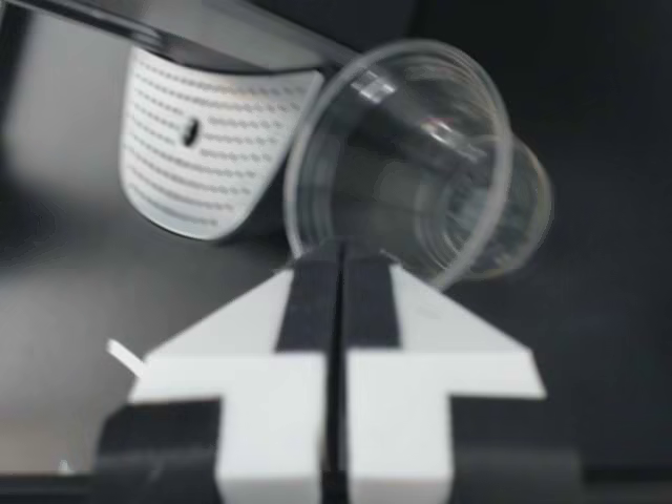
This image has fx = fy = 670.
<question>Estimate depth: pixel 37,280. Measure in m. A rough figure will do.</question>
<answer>About 0.55 m</answer>
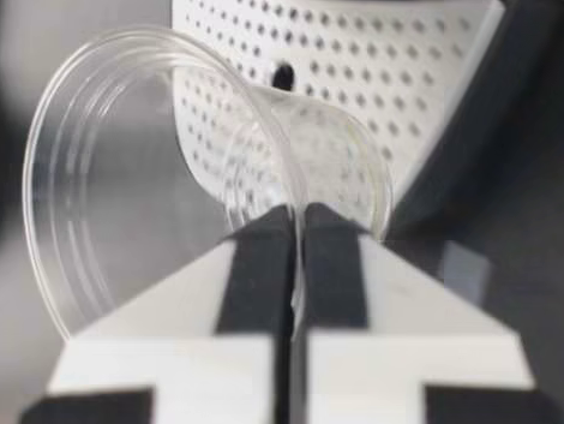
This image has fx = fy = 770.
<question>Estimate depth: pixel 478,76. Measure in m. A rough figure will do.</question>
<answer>About 0.24 m</answer>
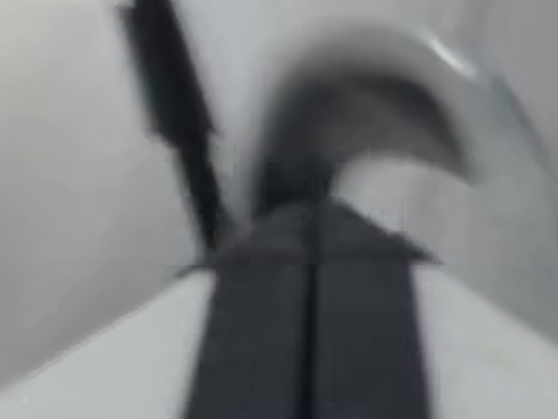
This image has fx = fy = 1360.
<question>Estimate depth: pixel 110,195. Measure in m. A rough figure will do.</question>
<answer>About 0.88 m</answer>
